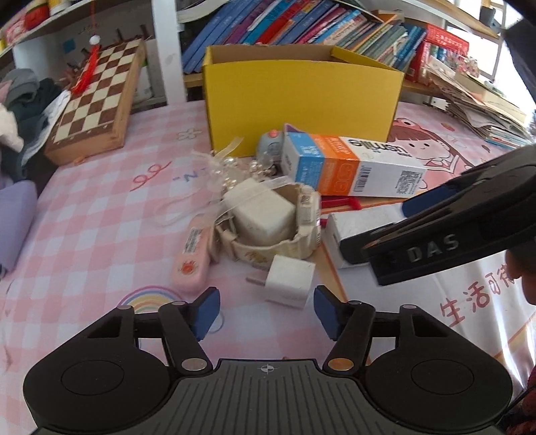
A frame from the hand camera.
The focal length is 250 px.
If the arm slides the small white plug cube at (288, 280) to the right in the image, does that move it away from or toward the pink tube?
Away from
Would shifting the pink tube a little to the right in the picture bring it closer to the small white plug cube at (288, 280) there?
Yes
